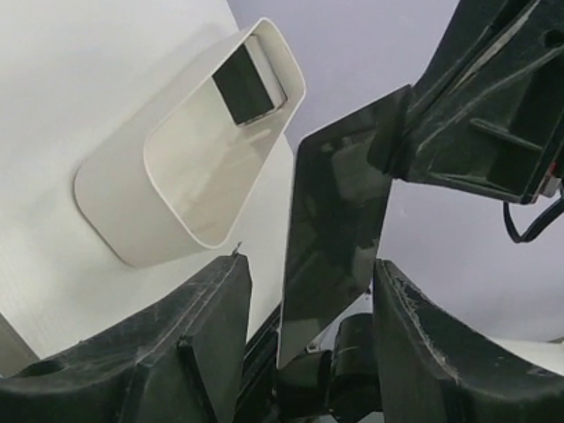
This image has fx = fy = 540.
Question: How far does point <255, 257> lie from the point of view of this shot?
Answer: Its depth is about 59.7 cm.

Question: Need depth of point <550, 62> from the camera.
Answer: Somewhere near 19.8 cm.

Question: Is the distance from the camera to point <194, 405> greater than the distance to point <179, 199>? True or false?
Answer: false

Question: the depth at point <342, 7>?
Answer: 70.4 cm.

Question: I'd like to know the distance between point <342, 7> and point <550, 62>.
Answer: That's roughly 54.9 cm.

Question: Tell me the distance from the camera to point <513, 122>.
Answer: Estimated at 20.5 cm.

Question: What distance is point <552, 104> from the camera at?
Answer: Approximately 20.1 cm.

